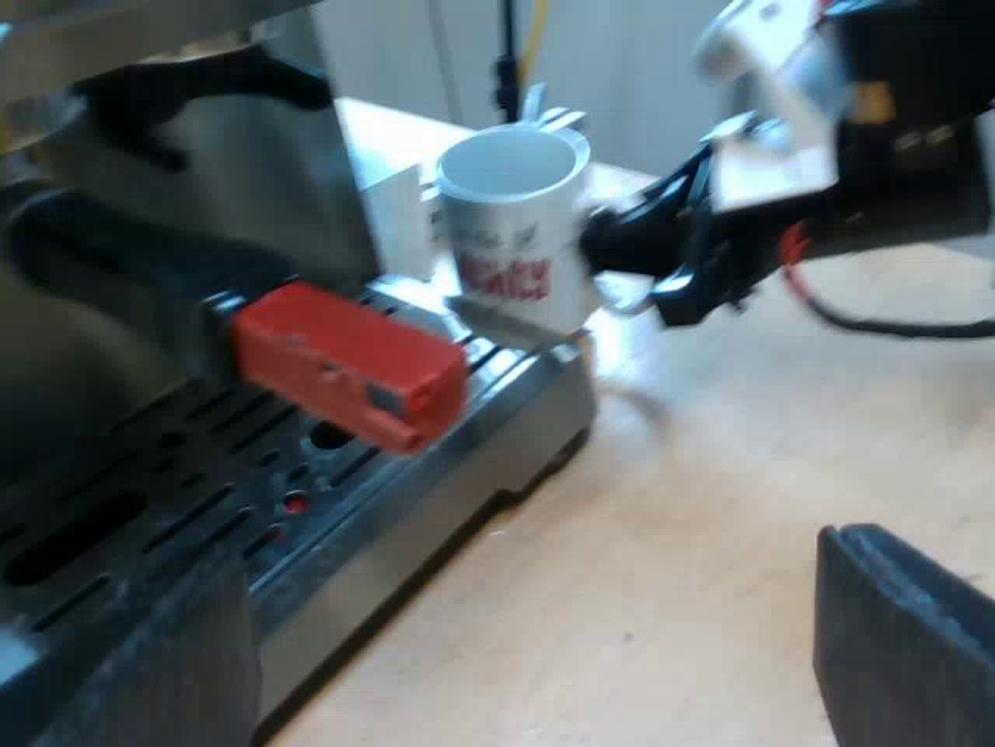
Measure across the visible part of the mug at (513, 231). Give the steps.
True size ≈ 7.3 cm
Endpoints: (443, 234), (580, 229)
Size in pixels = √((580 − 443)² + (234 − 229)²) = 137 px
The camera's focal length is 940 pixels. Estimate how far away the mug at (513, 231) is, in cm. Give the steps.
Depth = focal length × true size ÷ size in pixels = 940 × 7.3 ÷ 137 = 50.1 cm
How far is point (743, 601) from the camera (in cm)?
37.9
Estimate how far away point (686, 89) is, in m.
1.38
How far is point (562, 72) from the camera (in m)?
1.49
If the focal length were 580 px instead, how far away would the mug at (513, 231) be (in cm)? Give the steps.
Depth = focal length × true size ÷ size in pixels = 580 × 7.3 ÷ 137 = 30.9 cm
